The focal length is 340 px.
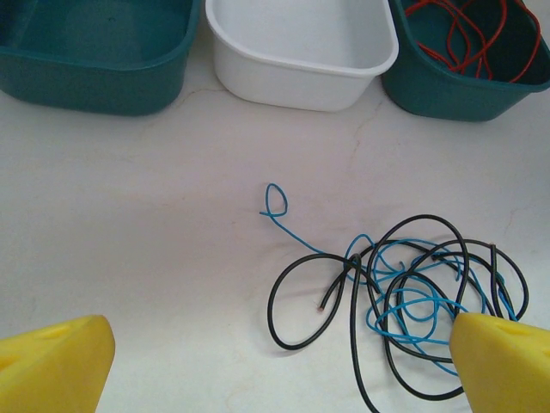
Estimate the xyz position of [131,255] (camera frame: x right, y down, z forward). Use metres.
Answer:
(-0.098, 0.033, 0.229)

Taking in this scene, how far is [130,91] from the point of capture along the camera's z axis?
0.239 metres

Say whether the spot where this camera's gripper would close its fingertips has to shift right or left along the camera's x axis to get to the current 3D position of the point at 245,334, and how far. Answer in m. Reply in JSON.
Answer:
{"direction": "left", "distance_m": 0.022}

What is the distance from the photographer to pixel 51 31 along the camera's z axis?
0.953ft

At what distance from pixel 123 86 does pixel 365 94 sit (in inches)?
9.07

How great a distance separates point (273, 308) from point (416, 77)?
9.34 inches

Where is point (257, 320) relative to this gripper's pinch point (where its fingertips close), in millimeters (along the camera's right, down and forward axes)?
(-14, 43, 135)

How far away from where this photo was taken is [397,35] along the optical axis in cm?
30.6

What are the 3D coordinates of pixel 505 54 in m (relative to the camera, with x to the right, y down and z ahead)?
(0.255, -0.167, 0.370)

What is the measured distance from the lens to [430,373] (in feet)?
0.781

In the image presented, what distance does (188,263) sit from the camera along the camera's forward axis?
0.235 m

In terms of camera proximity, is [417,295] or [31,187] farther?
[417,295]

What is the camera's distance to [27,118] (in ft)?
0.836

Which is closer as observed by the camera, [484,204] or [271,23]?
[484,204]

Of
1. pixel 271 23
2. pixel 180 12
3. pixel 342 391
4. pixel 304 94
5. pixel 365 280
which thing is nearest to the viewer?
pixel 342 391

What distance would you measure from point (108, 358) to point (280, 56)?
0.316 m

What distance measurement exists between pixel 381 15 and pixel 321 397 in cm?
31.8

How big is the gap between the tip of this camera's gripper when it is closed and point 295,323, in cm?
14.8

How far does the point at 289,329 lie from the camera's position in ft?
0.757

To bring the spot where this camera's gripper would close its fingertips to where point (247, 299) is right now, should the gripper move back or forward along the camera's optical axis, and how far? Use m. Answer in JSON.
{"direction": "forward", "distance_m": 0.140}

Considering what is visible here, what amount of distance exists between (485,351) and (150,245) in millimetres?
207

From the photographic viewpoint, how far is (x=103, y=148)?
25.8 centimetres

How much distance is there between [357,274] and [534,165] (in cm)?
26.8

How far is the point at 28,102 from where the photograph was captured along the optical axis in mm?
260

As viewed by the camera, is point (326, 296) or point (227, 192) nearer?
point (326, 296)

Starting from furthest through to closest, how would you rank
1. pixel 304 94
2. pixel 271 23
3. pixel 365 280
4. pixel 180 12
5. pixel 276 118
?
pixel 271 23 → pixel 180 12 → pixel 276 118 → pixel 304 94 → pixel 365 280

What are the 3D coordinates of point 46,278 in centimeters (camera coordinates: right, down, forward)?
(-14.5, 4.6, 21.2)
